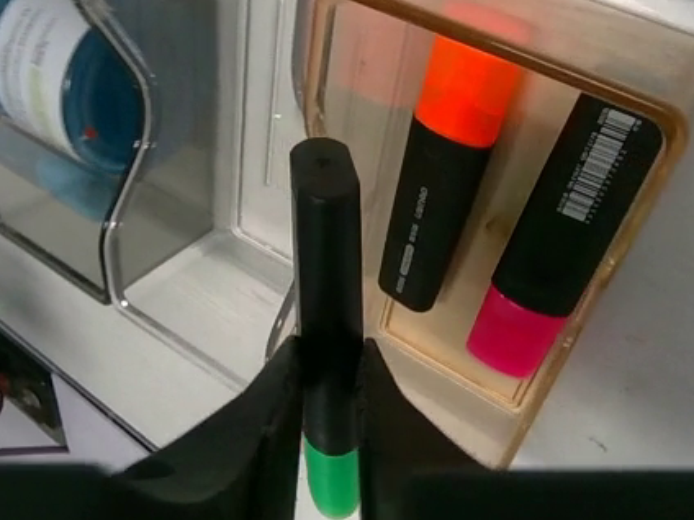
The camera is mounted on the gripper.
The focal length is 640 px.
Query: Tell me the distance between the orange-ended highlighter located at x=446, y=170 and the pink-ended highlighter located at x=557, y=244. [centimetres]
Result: A string stretched from the orange-ended highlighter located at x=446, y=170 to the pink-ended highlighter located at x=557, y=244 would measure 3.9 cm.
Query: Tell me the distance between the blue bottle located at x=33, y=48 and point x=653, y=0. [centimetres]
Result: A string stretched from the blue bottle located at x=33, y=48 to point x=653, y=0 would measure 18.2 cm.
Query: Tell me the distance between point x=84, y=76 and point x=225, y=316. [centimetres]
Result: A string stretched from point x=84, y=76 to point x=225, y=316 would measure 15.7 cm.
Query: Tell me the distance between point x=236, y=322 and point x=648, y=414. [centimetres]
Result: A string stretched from point x=236, y=322 to point x=648, y=414 would measure 19.9 cm.
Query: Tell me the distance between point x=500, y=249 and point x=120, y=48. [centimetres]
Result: A string stretched from point x=500, y=249 to point x=120, y=48 would measure 13.9 cm.
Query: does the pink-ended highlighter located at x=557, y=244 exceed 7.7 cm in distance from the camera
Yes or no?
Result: Yes.
